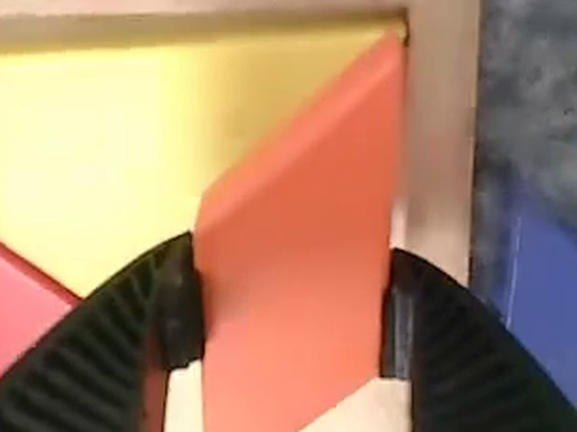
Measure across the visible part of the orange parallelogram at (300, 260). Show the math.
Actual span ~ 2.7 cm
Edges: (194, 253), (387, 266)
Span in the image = sqrt((387 - 194)**2 + (266 - 253)**2) = 193 px
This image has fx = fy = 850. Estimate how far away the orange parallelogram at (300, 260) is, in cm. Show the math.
Depth = focal length * actual span / span in the image = 850 * 2.7 / 193 = 11.9 cm
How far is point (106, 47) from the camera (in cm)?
12.6
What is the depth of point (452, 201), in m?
0.134
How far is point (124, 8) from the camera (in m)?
0.123
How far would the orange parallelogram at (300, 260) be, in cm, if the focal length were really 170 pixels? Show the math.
Depth = focal length * actual span / span in the image = 170 * 2.7 / 193 = 2.4 cm
